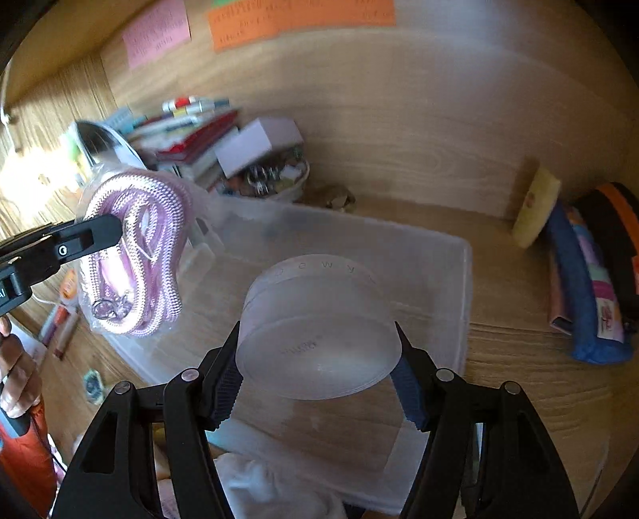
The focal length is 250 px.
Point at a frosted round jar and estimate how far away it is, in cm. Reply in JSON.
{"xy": [320, 331], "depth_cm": 7.6}
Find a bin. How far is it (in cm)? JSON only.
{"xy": [459, 288], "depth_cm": 12.7}
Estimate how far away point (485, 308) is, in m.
0.183
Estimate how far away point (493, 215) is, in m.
0.251
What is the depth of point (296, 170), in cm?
24.8
